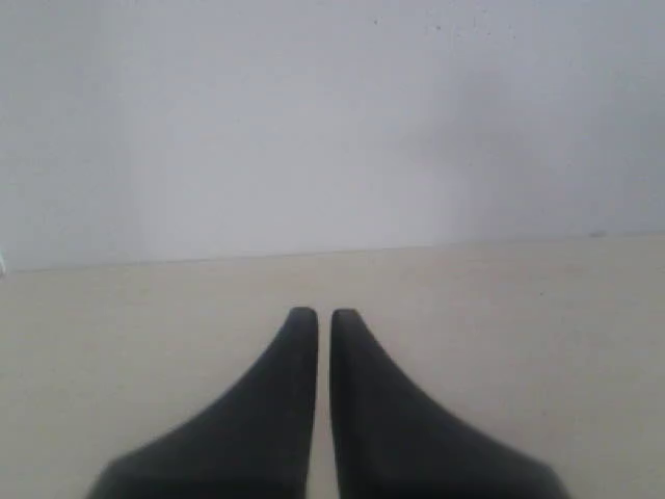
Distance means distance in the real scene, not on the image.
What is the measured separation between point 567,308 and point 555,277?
0.221 ft

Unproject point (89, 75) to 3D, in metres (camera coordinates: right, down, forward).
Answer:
(-0.273, -0.171, 0.586)

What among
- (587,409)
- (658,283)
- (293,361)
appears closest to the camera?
(293,361)

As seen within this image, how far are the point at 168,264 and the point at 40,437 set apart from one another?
29.9 cm

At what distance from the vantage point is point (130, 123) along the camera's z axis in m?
0.607

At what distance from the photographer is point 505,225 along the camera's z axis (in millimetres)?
684

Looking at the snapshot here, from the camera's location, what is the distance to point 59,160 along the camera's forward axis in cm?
62.0

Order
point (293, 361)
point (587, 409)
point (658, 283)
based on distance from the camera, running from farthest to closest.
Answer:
point (658, 283) → point (587, 409) → point (293, 361)

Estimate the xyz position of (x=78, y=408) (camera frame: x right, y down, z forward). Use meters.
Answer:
(-0.214, 0.154, 0.438)

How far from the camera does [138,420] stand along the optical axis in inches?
16.49

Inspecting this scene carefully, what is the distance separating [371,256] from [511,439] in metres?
0.326

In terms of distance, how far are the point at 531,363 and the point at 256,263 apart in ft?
1.176

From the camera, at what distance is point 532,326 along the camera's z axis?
0.504 metres

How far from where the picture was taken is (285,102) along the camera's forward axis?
607mm

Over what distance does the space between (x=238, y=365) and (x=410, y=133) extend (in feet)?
1.121

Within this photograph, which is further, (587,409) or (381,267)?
(381,267)

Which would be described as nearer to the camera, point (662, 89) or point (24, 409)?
point (24, 409)

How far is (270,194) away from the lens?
0.650m

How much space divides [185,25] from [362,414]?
0.582 metres

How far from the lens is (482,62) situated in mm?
603

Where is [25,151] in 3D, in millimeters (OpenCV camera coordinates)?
(-363, -89, 614)

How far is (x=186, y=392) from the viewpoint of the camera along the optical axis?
1.467 ft

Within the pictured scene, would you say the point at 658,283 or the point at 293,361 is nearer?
the point at 293,361
